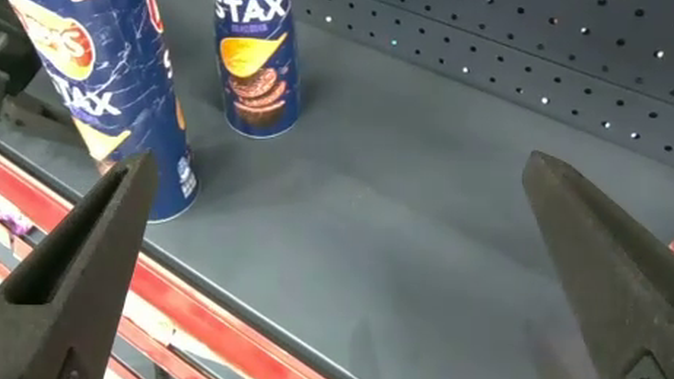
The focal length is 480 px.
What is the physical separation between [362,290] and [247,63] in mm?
177

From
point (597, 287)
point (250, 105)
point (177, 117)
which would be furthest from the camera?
point (250, 105)

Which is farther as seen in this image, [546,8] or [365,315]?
[546,8]

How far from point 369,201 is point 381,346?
110mm

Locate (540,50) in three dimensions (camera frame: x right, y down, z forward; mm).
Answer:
(166, -114, 402)

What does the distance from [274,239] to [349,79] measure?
0.187 m

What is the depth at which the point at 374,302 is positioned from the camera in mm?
316

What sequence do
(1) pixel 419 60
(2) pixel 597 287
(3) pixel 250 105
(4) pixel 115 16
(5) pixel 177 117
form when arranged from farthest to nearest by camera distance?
(1) pixel 419 60 > (3) pixel 250 105 > (5) pixel 177 117 > (4) pixel 115 16 > (2) pixel 597 287

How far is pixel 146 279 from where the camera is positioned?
329mm

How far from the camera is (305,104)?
42.7 cm

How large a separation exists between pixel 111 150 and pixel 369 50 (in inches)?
11.36

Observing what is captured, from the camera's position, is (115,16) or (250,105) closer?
(115,16)

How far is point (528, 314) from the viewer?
1.049 feet

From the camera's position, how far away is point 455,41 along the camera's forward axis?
0.434 metres

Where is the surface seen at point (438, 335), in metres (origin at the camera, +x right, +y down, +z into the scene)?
(0.063, 0.092, 0.306)

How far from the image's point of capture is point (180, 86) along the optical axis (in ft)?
1.427

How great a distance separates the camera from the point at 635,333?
83 mm

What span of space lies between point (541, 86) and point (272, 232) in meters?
0.266

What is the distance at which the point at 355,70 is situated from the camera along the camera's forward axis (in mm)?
459

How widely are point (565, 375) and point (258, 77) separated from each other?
10.91 inches

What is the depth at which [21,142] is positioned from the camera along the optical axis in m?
0.384

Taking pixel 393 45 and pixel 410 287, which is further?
pixel 393 45

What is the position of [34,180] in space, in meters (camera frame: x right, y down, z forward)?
(-0.240, -0.007, 0.363)
